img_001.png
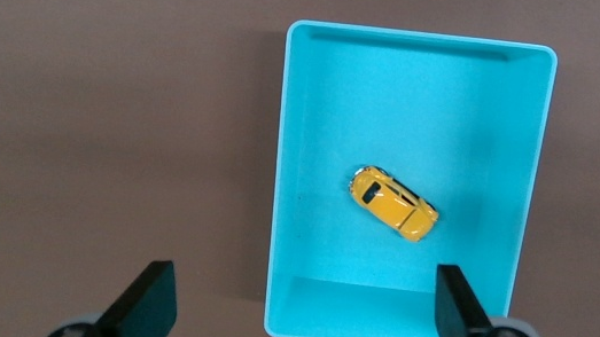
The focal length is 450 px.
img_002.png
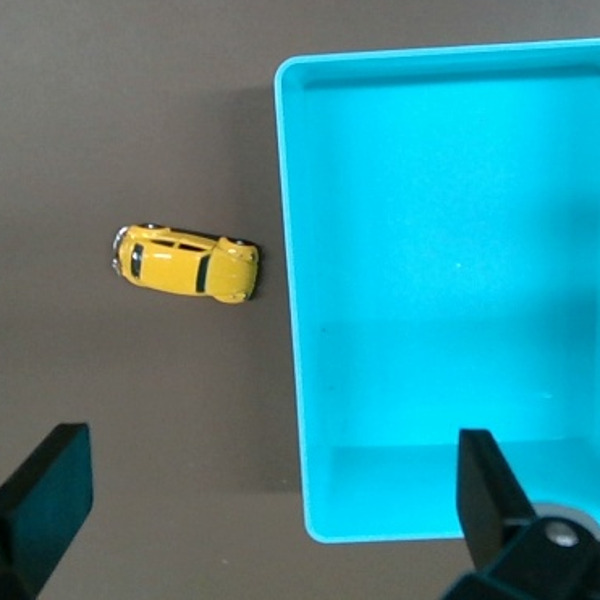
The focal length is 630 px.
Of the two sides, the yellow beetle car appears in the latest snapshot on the left.
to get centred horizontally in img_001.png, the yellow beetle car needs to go left.
